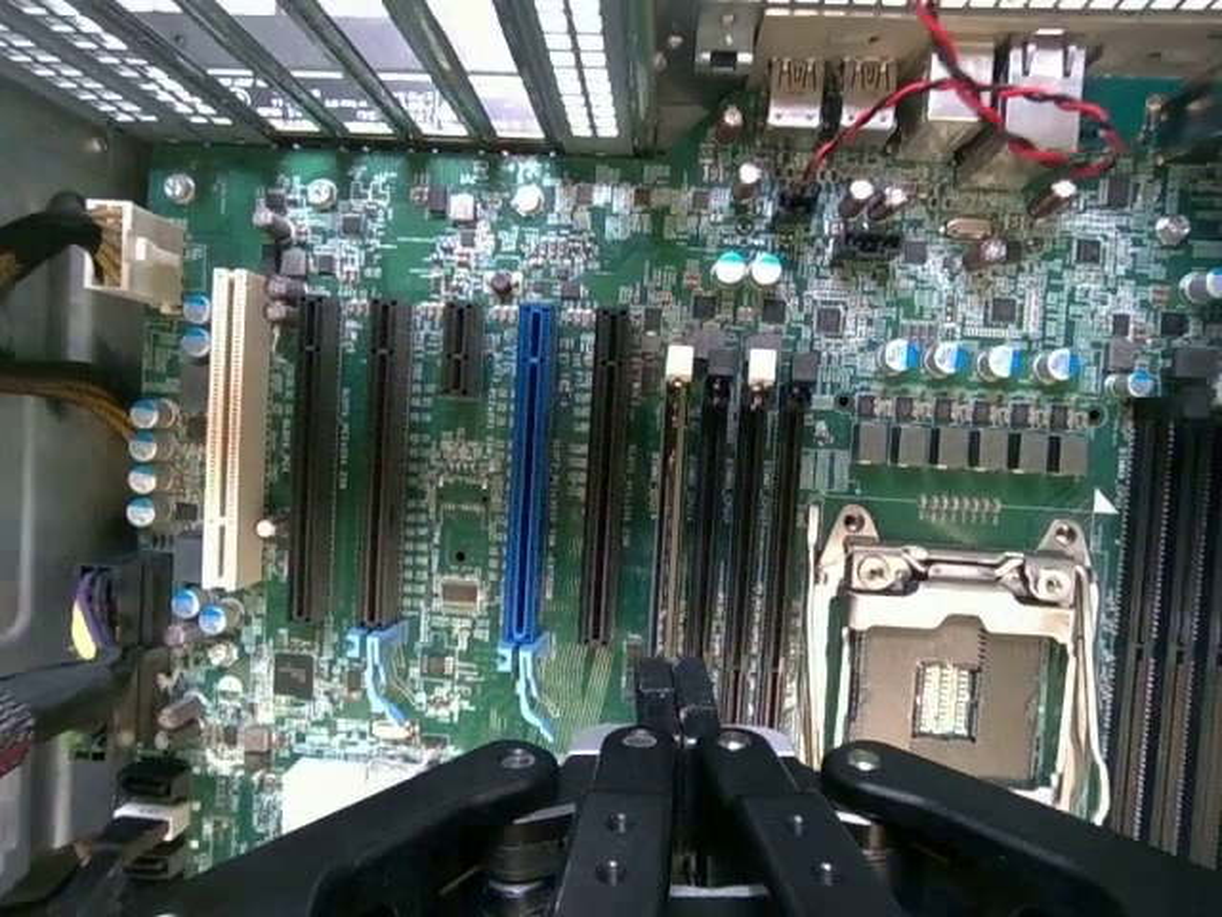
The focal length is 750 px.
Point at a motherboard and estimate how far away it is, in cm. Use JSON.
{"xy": [520, 428], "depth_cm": 20.1}
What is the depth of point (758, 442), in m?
0.200
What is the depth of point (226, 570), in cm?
20.0
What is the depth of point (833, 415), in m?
0.202
